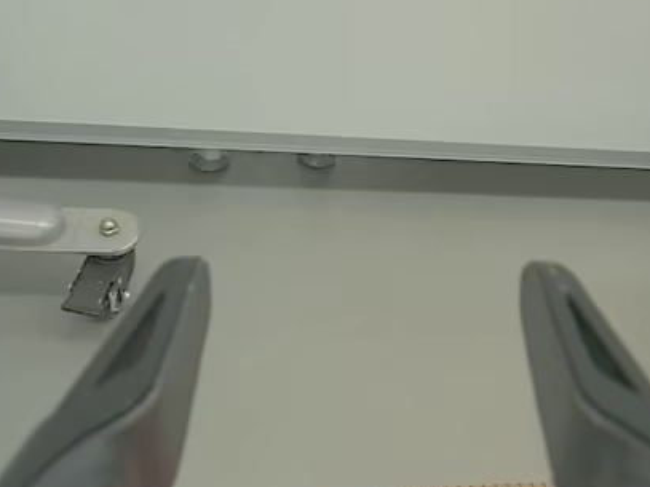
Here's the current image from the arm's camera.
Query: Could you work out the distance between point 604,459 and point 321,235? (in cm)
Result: Around 64.7 centimetres, point to point.
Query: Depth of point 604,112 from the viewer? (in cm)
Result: Somewhere near 70.9 centimetres.
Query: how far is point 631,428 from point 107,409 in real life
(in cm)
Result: Estimated: 5.4 centimetres.
